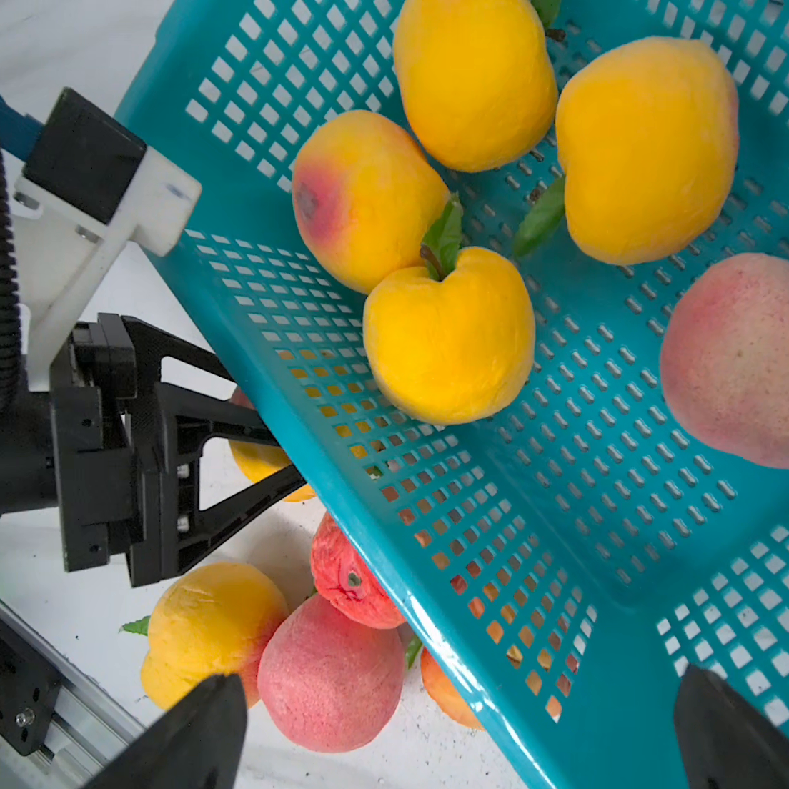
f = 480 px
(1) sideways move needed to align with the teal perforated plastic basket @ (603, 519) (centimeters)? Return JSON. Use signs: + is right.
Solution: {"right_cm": 7.2}
